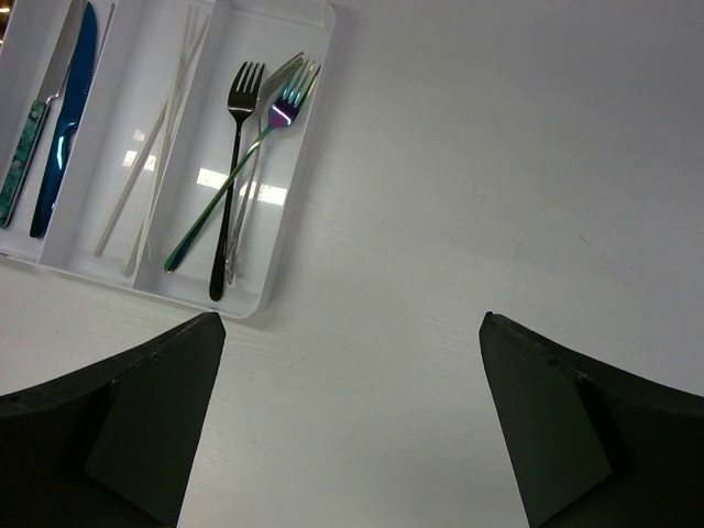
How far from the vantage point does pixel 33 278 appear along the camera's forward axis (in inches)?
14.72

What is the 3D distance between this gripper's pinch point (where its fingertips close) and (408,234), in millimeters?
226

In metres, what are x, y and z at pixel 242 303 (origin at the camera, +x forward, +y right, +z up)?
(0.364, -0.089, -0.034)

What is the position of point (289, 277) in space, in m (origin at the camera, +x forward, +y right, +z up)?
(0.366, -0.049, -0.013)

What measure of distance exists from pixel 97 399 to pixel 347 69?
35.9cm

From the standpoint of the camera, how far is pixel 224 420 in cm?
35.9

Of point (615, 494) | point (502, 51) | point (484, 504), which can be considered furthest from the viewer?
point (502, 51)

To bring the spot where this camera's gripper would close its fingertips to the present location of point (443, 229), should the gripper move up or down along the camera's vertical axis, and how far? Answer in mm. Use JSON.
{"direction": "up", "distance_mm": 48}

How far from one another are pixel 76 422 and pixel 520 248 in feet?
1.140

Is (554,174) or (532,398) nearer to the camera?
(532,398)

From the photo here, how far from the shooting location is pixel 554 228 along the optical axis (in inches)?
14.22

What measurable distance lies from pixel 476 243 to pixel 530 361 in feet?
0.878

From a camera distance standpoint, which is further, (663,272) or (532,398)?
(663,272)

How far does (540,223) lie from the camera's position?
0.362 m

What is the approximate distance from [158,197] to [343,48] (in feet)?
0.673

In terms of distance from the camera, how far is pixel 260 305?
1.150ft

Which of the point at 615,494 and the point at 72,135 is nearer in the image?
the point at 615,494

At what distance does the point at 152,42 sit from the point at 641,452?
0.448m

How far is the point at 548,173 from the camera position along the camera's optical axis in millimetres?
365

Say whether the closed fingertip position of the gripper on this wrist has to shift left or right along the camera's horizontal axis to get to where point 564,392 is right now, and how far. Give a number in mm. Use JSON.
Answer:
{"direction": "right", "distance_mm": 44}

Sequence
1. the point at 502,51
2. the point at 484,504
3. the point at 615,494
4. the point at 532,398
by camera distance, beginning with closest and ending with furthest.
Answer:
the point at 615,494 → the point at 532,398 → the point at 484,504 → the point at 502,51

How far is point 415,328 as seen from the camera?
359 mm

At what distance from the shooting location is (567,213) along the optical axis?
362 millimetres

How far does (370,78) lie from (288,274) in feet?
0.604

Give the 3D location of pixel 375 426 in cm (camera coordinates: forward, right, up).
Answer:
(35.4, 2.3, -13.4)

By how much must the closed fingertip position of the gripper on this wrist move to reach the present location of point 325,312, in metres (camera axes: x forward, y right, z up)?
(0.214, -0.019, -0.022)

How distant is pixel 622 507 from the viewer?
7.1cm
